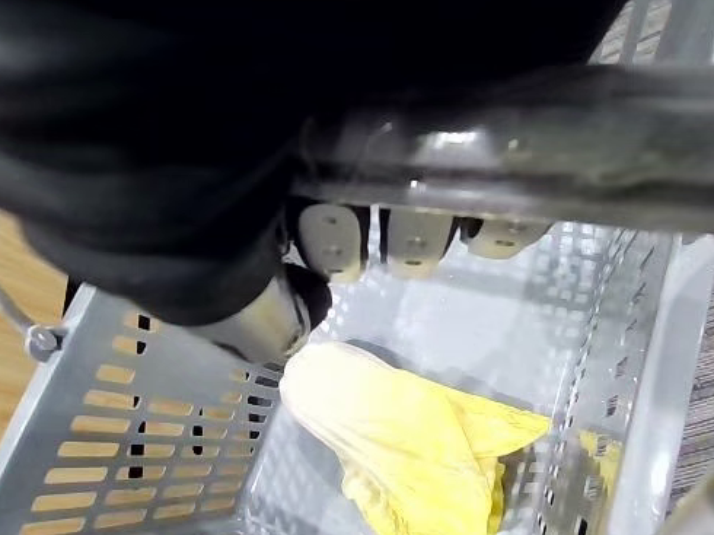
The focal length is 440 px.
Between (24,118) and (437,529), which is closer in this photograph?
(24,118)

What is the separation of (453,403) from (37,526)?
0.251 m

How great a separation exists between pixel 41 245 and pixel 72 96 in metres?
0.030

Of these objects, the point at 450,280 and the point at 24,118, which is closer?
the point at 24,118

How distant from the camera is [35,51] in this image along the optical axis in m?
0.041

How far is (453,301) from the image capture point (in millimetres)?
347

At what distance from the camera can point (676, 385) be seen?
0.121 metres

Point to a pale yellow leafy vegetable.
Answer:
(402,451)

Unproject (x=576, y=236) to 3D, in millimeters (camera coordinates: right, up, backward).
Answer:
(157, 22, -327)

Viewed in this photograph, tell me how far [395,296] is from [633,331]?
227 millimetres

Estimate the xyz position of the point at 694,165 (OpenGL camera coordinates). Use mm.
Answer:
(35, 11, -48)

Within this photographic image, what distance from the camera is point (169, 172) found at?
5.5 cm

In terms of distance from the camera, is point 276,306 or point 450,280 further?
point 450,280

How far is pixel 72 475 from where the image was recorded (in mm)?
234

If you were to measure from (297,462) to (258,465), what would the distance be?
39 millimetres

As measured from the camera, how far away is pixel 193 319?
0.256 feet

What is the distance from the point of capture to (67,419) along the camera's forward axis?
228 millimetres

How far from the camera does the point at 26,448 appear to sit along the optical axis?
213mm
